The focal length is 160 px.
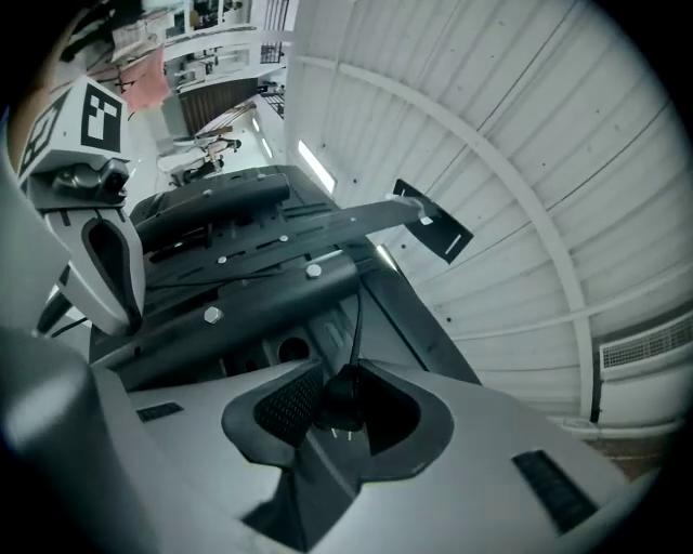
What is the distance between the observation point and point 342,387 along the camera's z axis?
9.6 cm

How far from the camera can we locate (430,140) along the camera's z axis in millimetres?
1069

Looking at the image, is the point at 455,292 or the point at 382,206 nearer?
the point at 382,206

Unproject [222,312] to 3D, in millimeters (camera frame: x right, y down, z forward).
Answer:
(-96, 27, 113)

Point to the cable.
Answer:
[344, 395]

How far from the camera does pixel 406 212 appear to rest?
308 millimetres

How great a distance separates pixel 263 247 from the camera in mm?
218

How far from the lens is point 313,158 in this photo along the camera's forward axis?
203.4cm

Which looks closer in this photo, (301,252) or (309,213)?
(301,252)

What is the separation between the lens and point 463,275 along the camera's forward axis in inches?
53.47

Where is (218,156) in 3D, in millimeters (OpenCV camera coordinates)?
(-3619, -3548, 3403)

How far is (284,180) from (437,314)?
2112 mm

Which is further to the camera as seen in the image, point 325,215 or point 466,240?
point 466,240

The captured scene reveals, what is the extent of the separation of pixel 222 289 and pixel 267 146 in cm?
618.0

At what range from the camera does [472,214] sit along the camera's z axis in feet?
3.543

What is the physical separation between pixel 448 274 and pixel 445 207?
665 mm

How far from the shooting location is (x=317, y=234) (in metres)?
0.240

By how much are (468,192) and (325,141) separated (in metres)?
2.420
